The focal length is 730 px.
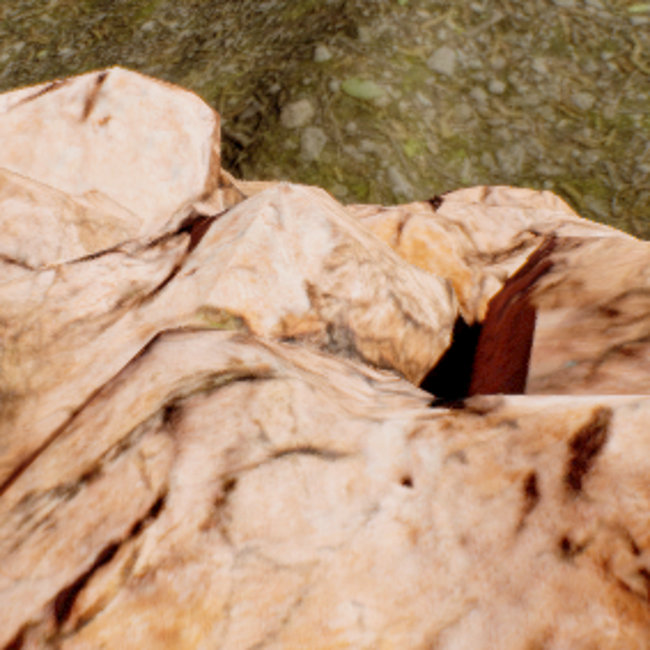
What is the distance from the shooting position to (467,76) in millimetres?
27545

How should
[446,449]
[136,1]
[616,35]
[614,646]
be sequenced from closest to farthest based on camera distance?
1. [614,646]
2. [446,449]
3. [616,35]
4. [136,1]

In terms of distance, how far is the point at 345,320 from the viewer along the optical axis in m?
9.85

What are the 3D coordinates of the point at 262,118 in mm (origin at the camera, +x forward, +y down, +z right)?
(26713, -7865, -2371)

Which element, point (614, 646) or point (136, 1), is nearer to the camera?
point (614, 646)

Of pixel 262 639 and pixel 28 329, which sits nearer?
pixel 262 639

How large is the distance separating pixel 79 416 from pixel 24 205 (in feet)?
14.3

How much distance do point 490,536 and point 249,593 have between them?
185cm

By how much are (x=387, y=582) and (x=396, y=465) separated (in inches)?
39.0

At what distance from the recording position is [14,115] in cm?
1230

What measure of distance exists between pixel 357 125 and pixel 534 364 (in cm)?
1859

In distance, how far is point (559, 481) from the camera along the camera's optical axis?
608 cm

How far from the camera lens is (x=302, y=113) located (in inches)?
1032

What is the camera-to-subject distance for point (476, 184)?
2490 centimetres

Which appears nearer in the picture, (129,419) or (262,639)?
(262,639)

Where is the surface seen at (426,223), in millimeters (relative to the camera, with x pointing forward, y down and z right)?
(16716, -2381, 2217)

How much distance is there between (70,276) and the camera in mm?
10127

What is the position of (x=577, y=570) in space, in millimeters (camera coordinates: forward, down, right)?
(5568, 1637, 1705)

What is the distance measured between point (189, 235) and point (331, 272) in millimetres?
2372

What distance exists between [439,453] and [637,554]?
1.60 meters

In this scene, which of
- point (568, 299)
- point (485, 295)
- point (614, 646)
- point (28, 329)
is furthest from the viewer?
point (485, 295)

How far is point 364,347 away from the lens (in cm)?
1012

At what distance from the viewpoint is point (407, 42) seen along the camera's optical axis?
93.0ft
